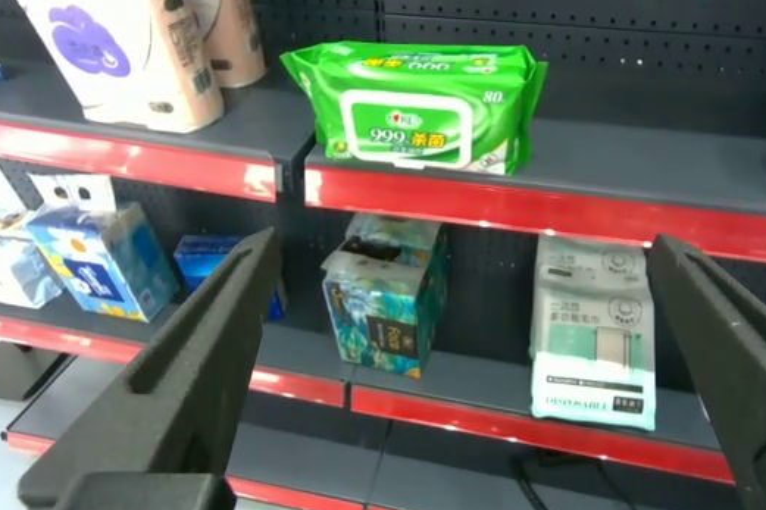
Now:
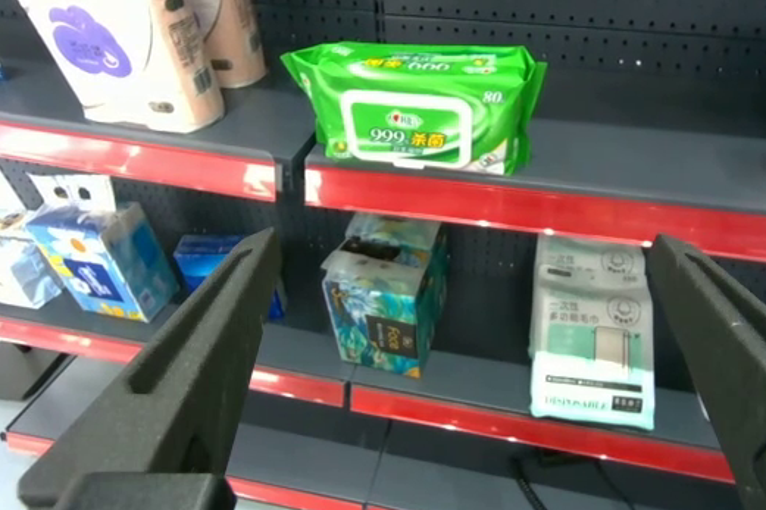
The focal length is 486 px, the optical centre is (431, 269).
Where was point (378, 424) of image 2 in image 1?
[379, 424]
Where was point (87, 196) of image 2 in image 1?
[87, 196]
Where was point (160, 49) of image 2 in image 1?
[160, 49]
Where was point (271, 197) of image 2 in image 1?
[271, 197]
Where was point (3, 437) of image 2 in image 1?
[4, 436]
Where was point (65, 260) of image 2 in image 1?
[65, 260]
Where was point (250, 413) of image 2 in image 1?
[250, 413]
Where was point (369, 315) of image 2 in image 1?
[370, 315]
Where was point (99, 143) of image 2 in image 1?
[98, 143]
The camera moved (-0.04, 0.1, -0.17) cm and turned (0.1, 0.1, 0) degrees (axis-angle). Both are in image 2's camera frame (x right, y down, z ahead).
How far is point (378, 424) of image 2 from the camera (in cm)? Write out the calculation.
Same point in image 1: (379, 424)
Lens distortion: small
With the camera's turn undone = (379, 424) rotated by (-0.1, -0.1, 0) degrees = (378, 425)
Parallax in y = 425 − 424 = 1 px, too small to triangulate
Depth by eye ≈ 103.6 cm
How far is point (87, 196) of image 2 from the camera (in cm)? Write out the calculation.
Same point in image 1: (87, 196)
Lens distortion: small
With the camera's turn undone = (87, 196) rotated by (-0.1, -0.1, 0) degrees = (86, 197)
Parallax in x = 86 − 87 = -1 px, too small to triangulate
Depth by eye ≈ 72.1 cm
